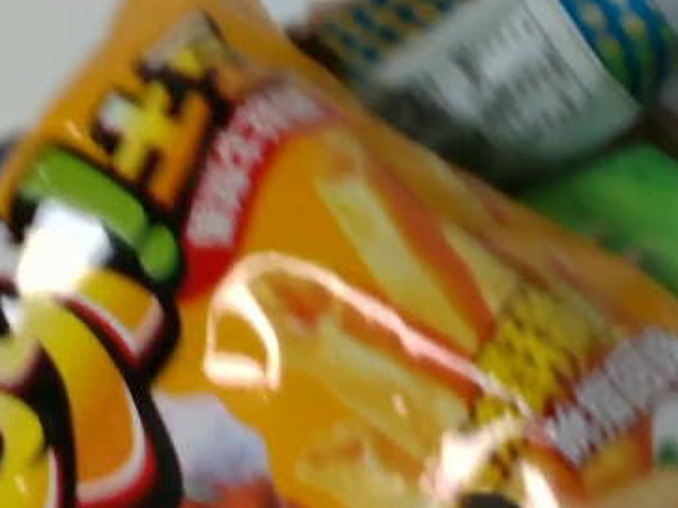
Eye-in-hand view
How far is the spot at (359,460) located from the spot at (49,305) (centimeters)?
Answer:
7.9 cm
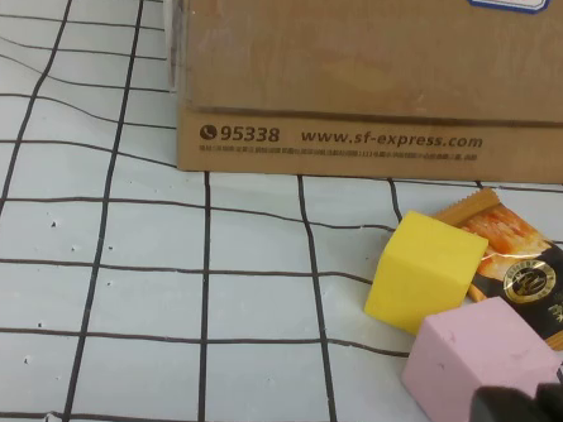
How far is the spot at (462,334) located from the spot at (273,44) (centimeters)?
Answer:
15.5 cm
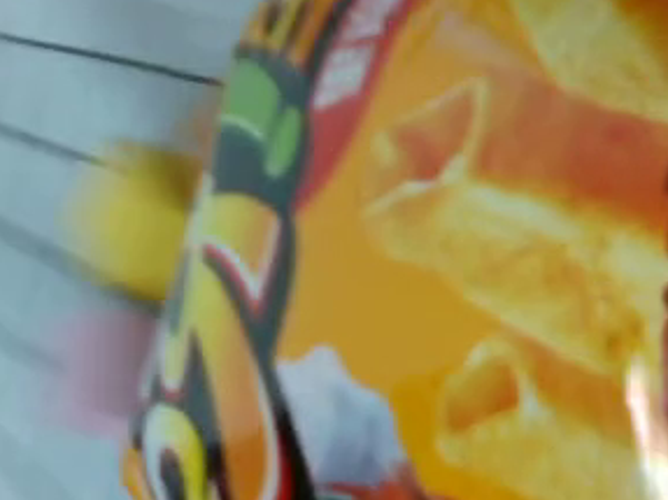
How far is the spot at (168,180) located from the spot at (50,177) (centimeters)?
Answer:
12.9 cm
